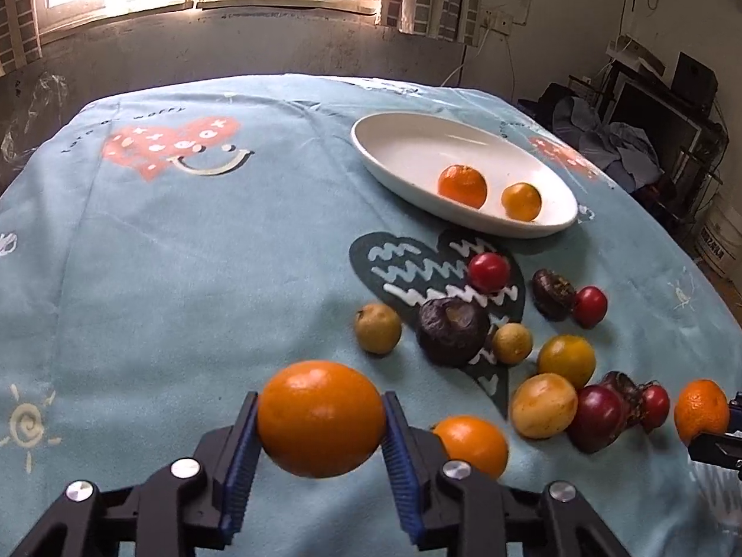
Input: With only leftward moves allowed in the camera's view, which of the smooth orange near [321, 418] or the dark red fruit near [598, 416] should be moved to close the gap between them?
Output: The dark red fruit
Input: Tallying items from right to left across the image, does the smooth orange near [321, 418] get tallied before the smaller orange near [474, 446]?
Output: No
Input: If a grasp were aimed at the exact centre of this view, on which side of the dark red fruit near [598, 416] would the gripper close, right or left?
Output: Left
